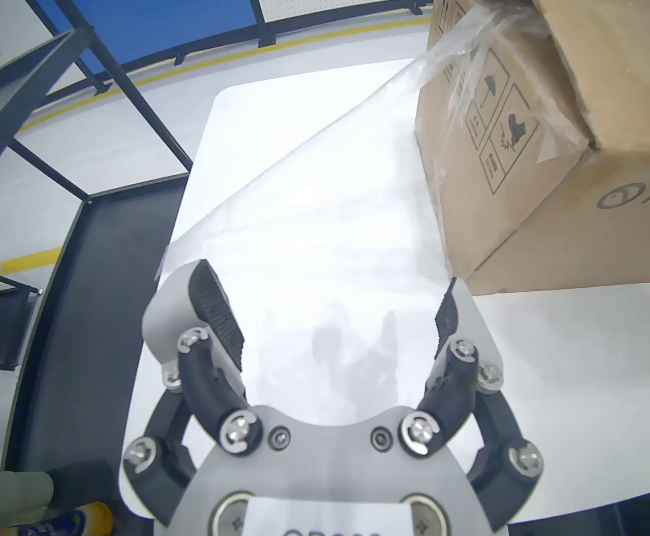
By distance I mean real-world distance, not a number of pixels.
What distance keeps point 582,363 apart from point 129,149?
207.5 centimetres

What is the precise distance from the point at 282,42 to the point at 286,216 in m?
2.232

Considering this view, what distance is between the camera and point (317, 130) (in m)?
0.343

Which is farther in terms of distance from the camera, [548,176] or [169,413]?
[548,176]

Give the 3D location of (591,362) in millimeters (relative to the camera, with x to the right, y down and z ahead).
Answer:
(211, 77, 178)

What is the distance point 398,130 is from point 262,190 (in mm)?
197

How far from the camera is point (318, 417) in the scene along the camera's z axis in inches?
7.72

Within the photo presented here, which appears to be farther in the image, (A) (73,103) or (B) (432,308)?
(A) (73,103)

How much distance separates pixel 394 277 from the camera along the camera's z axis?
235 mm

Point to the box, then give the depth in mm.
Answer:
[529,151], 110 mm

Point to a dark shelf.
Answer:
(76, 285)

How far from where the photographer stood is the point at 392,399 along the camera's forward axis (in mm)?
192

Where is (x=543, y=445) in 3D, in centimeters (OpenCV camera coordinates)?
(16.0, 13.4, 16.6)

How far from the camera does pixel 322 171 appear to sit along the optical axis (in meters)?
0.308

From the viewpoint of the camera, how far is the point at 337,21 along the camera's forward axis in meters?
1.749

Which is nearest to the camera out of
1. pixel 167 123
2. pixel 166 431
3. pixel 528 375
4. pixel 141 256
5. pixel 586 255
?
pixel 166 431

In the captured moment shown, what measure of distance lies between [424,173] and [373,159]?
0.065 meters

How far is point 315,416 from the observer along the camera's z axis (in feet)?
0.645

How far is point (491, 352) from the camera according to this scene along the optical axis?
0.086 metres
